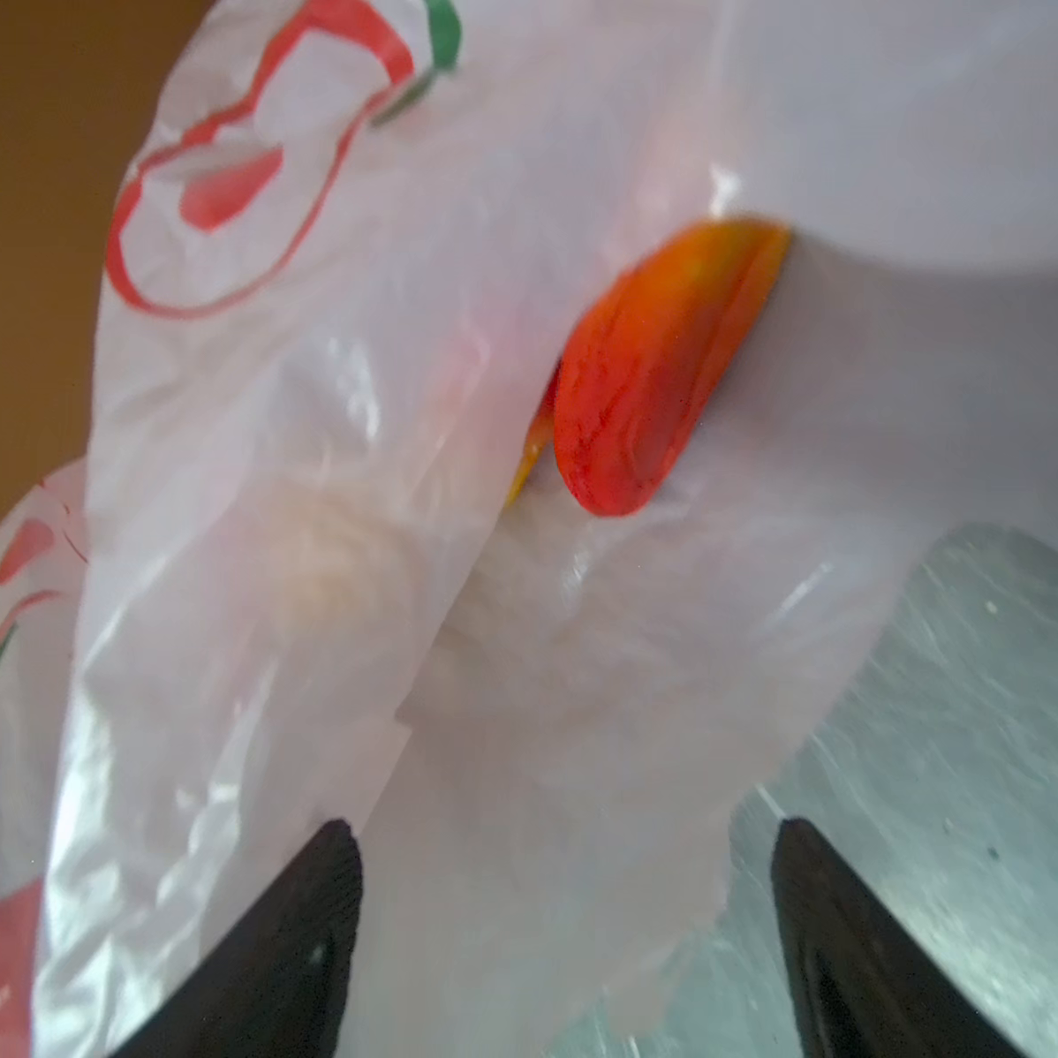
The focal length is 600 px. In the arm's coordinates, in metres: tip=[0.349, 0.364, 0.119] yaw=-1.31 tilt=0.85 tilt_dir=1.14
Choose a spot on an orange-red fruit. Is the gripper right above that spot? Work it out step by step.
Orange-red fruit: at (654, 366)
Spot straight below the gripper: (803, 705)
Offset right in the picture: about -0.025 m
Offset up in the picture: about 0.090 m
Picture right, in the arm's axes = (cos(yaw), sin(yaw)) = (cos(-1.31), sin(-1.31)) = (0.258, -0.966)
Picture up, in the arm's axes = (-sin(yaw), cos(yaw)) = (0.966, 0.258)
Move = offset right * picture right + offset up * picture up = -0.025 * (0.258, -0.966) + 0.090 * (0.966, 0.258) = (0.080, 0.047) m
Goal = tip + move = (0.349, 0.364) + (0.080, 0.047) = (0.429, 0.411) m
Length of the move = sqrt(0.080^2 + 0.047^2) = 0.093 m
Lined up (within 0.02 m)? 0.093 >= 0.02, so no
